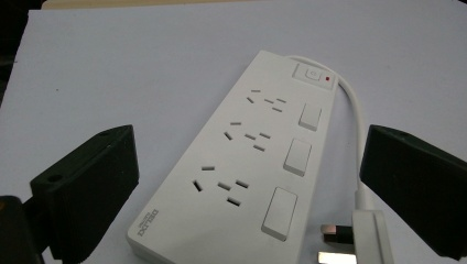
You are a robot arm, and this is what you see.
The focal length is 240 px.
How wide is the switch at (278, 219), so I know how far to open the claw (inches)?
approx. 0.6 inches

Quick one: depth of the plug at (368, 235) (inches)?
approx. 4.9 inches

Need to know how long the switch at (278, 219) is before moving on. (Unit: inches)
approx. 1.1 inches

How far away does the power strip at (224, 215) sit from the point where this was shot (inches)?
approx. 5.3 inches

